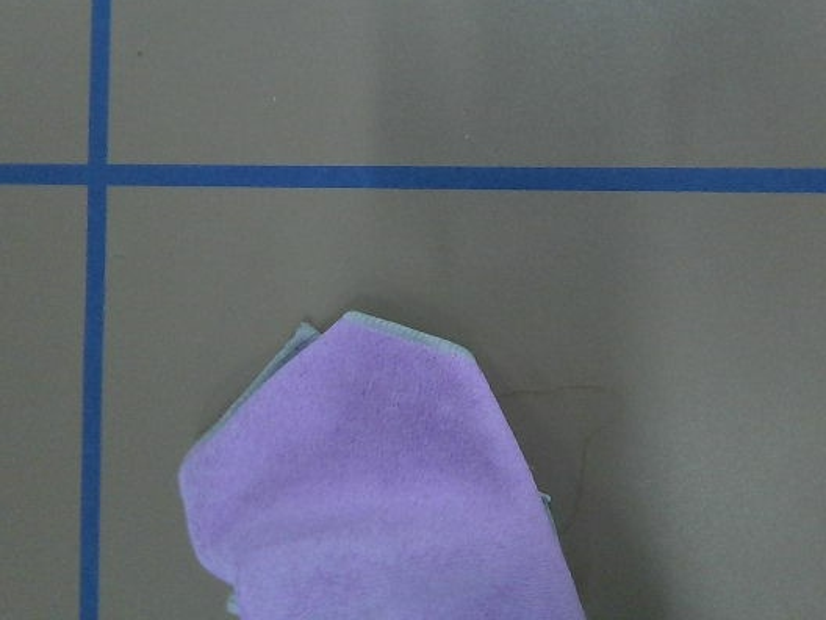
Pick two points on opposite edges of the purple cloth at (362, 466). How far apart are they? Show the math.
Real size ~ 14.8 cm
Edges: (182, 466), (527, 466)
Apparent size = 527 - 182 = 345 px
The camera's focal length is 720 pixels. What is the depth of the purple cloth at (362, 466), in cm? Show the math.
Depth = focal length * real size / apparent size = 720 * 14.8 / 345 = 30.9 cm
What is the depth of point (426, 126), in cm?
32.4
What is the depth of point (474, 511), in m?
0.282
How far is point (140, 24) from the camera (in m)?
0.344
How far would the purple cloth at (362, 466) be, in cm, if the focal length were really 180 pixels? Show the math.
Depth = focal length * real size / apparent size = 180 * 14.8 / 345 = 7.7 cm
